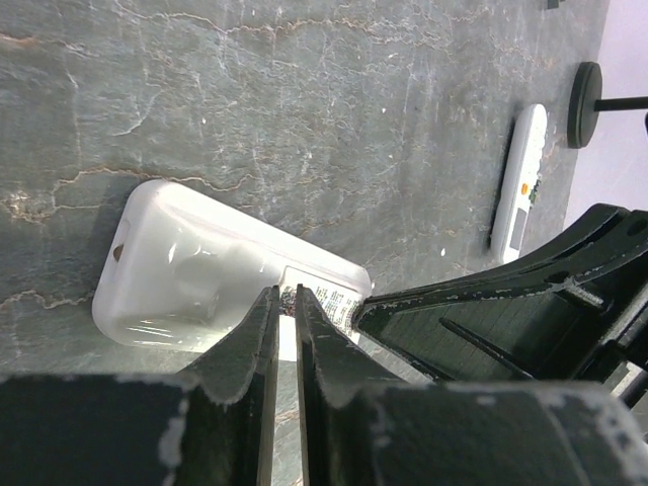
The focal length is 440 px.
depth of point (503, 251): 39.7 centimeters
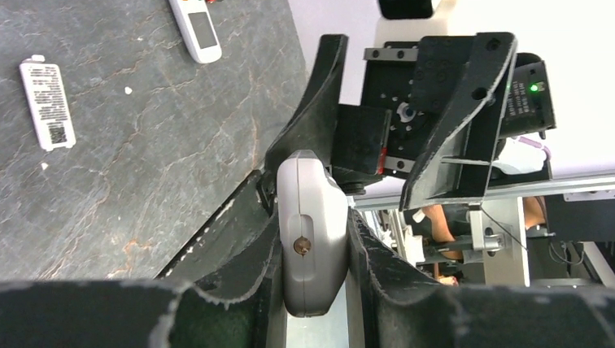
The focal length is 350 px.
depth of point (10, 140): 22.3 centimeters
